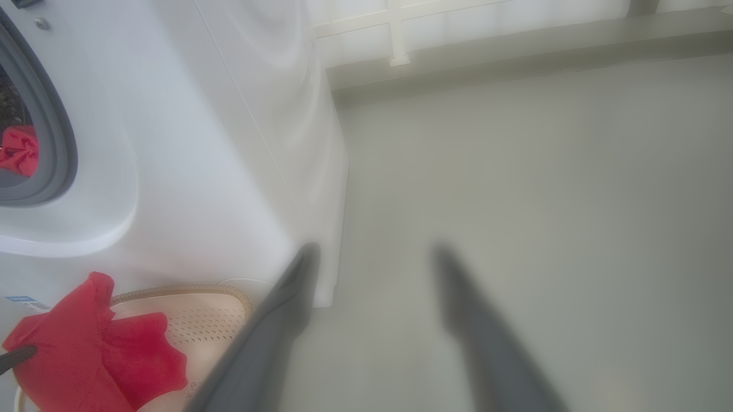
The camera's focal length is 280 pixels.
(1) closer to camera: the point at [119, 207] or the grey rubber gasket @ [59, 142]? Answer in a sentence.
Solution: Measured from the camera, the closer of the point at [119, 207] and the grey rubber gasket @ [59, 142] is the grey rubber gasket @ [59, 142].
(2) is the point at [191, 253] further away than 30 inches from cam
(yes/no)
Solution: no
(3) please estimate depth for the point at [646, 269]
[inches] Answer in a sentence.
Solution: Along the camera's viewing axis, the point at [646, 269] is 17.0 inches out.
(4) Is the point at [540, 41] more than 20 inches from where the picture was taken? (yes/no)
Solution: yes
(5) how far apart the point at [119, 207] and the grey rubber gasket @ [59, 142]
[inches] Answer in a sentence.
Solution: A straight line from the point at [119, 207] to the grey rubber gasket @ [59, 142] would be 3.4 inches long.
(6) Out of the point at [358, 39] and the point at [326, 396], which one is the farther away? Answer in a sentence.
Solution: Of the pair the point at [358, 39] and the point at [326, 396], the one farther out is the point at [358, 39].
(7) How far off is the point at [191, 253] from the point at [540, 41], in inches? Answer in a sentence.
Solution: The point at [540, 41] and the point at [191, 253] are 49.6 inches apart.
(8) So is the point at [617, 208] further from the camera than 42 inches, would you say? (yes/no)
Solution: no
